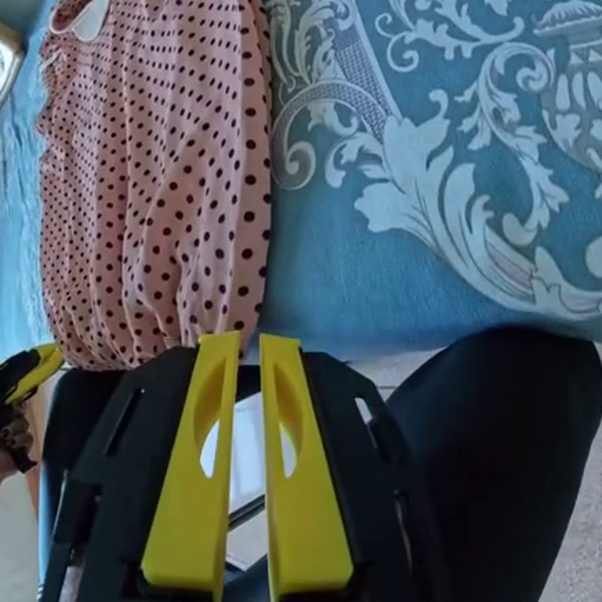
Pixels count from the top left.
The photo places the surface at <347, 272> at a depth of 26 centimetres.
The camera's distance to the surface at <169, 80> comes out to 40 centimetres.
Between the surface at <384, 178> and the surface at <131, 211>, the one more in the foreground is the surface at <384, 178>.
